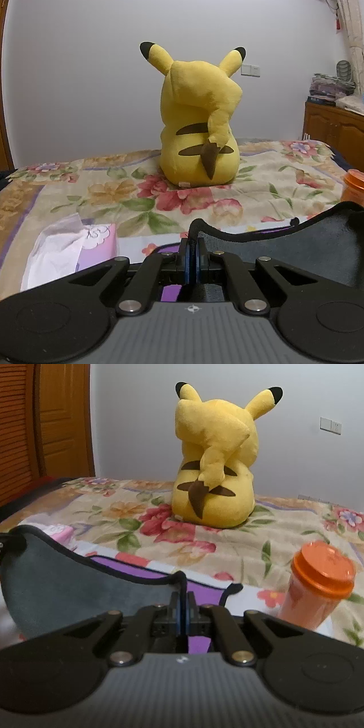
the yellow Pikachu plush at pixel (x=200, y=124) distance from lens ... 0.55 m.
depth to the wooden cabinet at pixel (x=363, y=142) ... 1.05 m.
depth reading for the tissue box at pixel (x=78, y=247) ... 0.25 m.
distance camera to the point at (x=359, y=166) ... 1.12 m.
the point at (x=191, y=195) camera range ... 0.54 m.
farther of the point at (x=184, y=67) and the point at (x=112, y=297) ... The point at (x=184, y=67).
